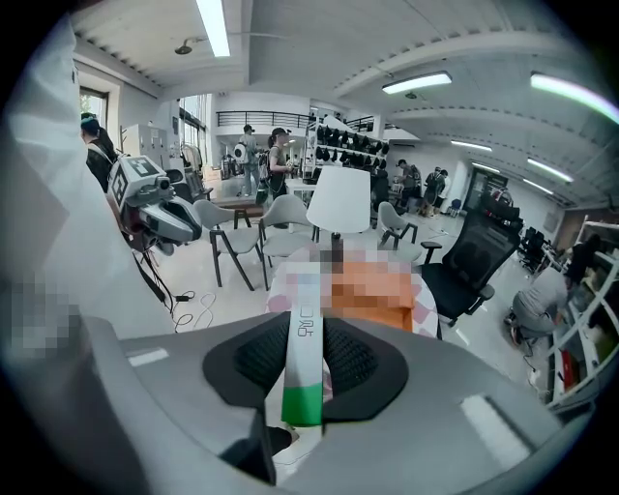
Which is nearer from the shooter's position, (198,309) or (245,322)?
(245,322)

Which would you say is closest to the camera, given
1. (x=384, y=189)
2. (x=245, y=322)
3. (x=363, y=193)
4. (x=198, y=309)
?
(x=245, y=322)

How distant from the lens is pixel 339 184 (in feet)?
1.265

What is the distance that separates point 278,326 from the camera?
86 mm

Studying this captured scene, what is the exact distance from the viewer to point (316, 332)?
94mm

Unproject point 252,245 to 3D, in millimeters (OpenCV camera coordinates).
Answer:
(-483, 13, 1160)

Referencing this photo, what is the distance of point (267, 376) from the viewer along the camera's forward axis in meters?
0.071

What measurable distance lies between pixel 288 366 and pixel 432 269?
4.551 feet

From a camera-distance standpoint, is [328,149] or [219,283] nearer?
[219,283]

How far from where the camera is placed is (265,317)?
0.093 m

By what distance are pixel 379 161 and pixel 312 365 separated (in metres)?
4.153

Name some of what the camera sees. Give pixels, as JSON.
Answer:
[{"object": "package", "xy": [302, 387]}]

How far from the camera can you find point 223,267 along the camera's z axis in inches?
59.67

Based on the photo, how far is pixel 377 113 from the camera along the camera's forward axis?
2913mm

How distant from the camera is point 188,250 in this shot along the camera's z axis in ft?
5.575

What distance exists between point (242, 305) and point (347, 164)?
3358 mm

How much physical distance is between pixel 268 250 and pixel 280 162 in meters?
1.364

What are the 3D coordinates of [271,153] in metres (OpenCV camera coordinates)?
(-0.537, -1.218, 1.748)
